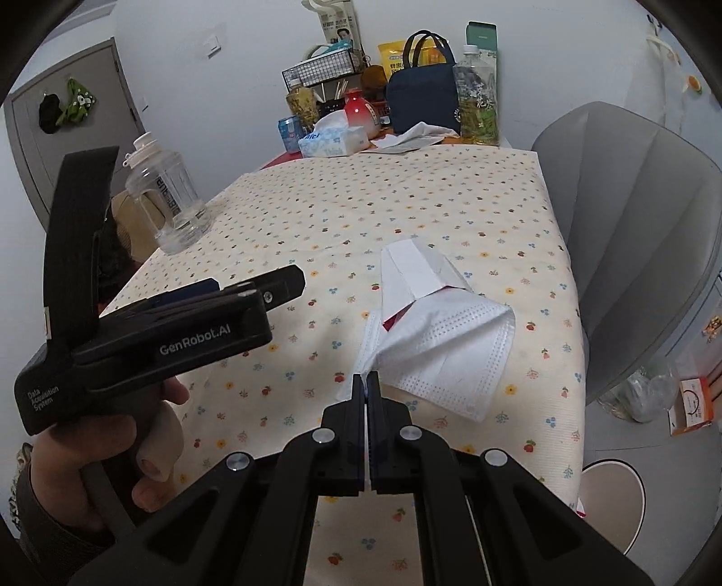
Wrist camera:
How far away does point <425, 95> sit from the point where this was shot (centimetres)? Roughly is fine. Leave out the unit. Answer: 48
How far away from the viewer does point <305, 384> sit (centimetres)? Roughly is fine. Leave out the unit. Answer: 19
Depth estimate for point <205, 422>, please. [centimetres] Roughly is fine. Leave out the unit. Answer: 18
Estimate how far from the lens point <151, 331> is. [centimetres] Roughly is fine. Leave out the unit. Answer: 7
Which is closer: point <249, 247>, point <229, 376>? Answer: point <229, 376>
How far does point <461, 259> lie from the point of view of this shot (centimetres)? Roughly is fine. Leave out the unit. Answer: 24
